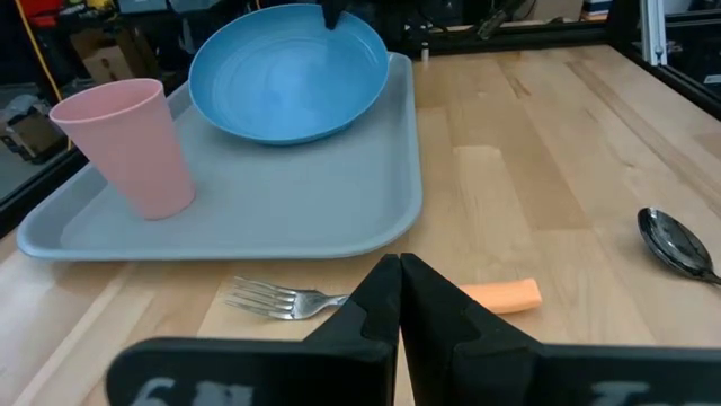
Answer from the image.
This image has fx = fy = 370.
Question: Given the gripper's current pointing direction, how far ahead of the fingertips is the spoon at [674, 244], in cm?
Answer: 12.1 centimeters forward.

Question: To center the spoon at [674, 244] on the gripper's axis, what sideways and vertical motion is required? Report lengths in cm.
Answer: Shift 19.5 centimeters right and 5.0 centimeters down.

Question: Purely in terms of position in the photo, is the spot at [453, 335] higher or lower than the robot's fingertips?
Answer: In the photo, the spot at [453, 335] appears lower than the robot's fingertips.

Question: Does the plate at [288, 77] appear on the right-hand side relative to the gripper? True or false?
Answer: False.

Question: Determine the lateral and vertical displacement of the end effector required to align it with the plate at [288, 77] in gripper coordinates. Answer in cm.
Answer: The gripper should go 11.0 centimeters left and 5.2 centimeters up.

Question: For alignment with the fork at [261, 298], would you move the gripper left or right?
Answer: Confirmed: left.

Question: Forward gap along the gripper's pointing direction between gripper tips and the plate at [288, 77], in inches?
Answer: Approx. 16.2 inches.

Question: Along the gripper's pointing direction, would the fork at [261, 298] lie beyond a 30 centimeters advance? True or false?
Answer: False.

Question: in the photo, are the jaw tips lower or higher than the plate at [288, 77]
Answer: In the photo, the jaw tips appear lower than the plate at [288, 77].

